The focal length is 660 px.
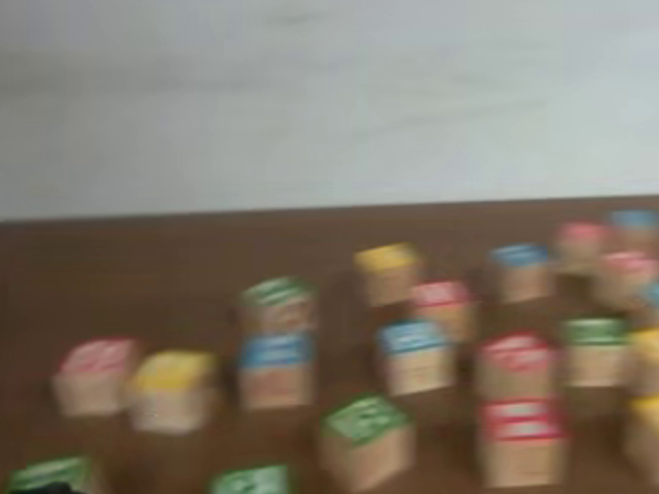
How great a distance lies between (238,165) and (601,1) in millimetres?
346

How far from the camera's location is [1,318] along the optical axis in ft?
1.628

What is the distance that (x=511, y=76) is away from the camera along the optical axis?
0.572m

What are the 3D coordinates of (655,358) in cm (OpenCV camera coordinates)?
(18.2, 6.2, 34.5)

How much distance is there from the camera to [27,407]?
402 millimetres

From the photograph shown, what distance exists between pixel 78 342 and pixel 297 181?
0.248m

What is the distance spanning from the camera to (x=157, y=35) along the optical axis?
0.574 metres

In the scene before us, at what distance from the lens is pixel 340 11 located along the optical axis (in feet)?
1.825

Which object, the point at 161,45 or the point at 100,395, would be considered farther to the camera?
the point at 161,45

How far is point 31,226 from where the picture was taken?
0.640 meters

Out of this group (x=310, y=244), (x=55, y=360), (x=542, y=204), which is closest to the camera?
(x=55, y=360)

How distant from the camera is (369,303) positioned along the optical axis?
474 millimetres

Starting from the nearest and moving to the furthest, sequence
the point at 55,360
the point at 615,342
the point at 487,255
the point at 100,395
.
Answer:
the point at 615,342 < the point at 100,395 < the point at 55,360 < the point at 487,255

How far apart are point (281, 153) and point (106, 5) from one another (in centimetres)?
17.9

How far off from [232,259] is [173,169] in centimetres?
12.4

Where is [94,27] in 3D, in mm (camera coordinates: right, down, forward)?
(-187, -177, 574)

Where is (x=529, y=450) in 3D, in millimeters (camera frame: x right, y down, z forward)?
(95, 96, 299)

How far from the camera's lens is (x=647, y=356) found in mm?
348

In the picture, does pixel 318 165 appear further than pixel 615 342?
Yes

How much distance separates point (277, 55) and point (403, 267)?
22.9 cm

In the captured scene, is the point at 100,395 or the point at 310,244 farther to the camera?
the point at 310,244

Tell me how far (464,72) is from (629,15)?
5.82 inches

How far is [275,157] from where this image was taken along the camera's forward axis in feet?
2.022
